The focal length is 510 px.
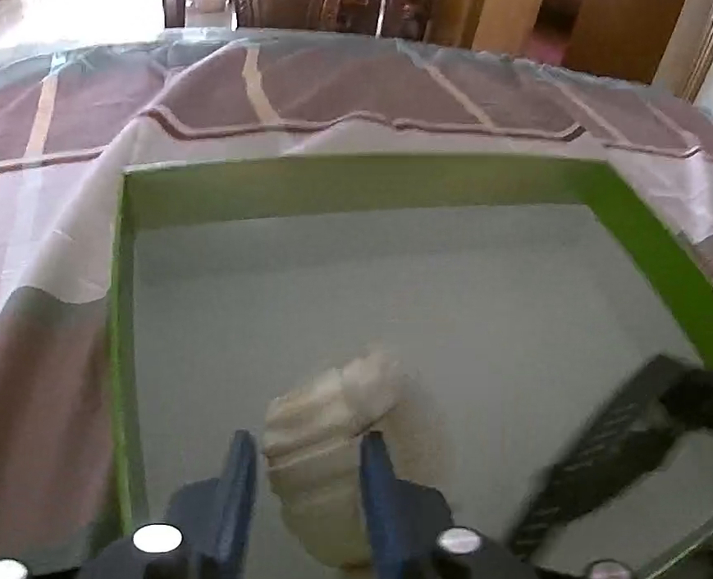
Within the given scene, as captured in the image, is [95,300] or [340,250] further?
[340,250]

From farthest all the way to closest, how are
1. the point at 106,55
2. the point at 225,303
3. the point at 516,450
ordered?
the point at 106,55 → the point at 225,303 → the point at 516,450

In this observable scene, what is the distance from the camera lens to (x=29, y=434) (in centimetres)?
17.2

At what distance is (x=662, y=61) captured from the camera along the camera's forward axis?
216.9 centimetres

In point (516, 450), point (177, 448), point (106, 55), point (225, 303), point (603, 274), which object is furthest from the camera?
point (106, 55)

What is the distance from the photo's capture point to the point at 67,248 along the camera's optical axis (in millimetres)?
231

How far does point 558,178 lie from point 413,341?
0.132 meters

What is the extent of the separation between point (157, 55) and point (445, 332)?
1.287 ft

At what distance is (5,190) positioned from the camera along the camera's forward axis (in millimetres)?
275

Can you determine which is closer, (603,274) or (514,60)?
(603,274)

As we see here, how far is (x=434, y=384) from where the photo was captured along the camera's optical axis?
230 mm

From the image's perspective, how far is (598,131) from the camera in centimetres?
50.3

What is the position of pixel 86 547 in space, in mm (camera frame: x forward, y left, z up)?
(147, 97, -94)

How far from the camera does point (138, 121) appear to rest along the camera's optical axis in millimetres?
311

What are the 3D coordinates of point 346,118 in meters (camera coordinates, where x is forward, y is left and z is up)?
(0.392, 0.006, 0.138)

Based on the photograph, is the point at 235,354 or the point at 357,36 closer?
the point at 235,354

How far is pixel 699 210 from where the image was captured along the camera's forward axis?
0.432 meters

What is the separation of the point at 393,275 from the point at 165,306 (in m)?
0.120

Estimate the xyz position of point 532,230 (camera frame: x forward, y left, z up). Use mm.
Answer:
(297, -108, 37)

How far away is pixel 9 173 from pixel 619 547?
0.428 meters

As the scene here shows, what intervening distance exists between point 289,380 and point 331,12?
0.762 meters

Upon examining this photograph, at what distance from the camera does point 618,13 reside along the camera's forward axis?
238.6 centimetres

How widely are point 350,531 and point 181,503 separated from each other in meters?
0.047
